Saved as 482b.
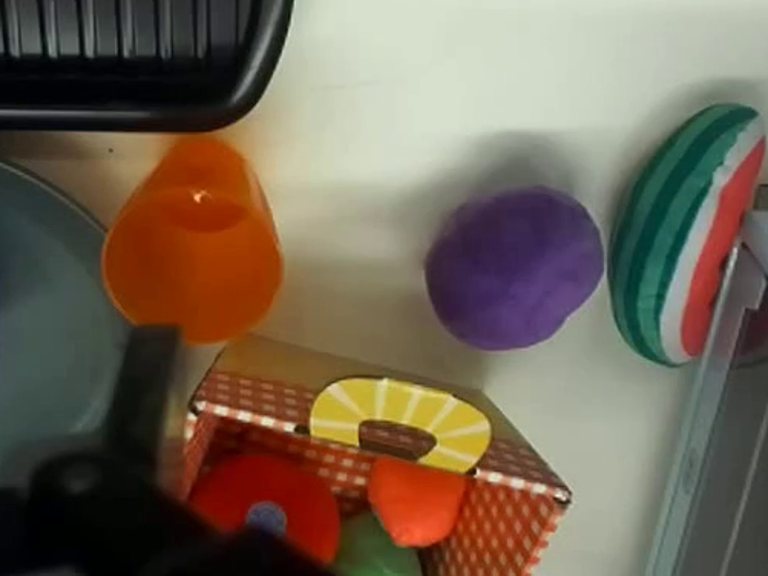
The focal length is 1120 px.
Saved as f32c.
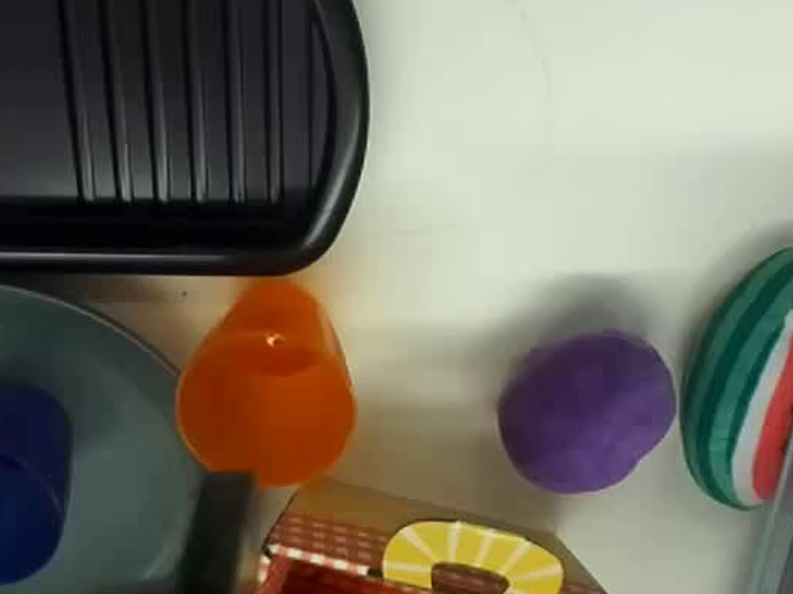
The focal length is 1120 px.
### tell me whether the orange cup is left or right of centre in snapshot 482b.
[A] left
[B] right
[A]

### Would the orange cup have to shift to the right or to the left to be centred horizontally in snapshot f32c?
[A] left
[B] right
[B]

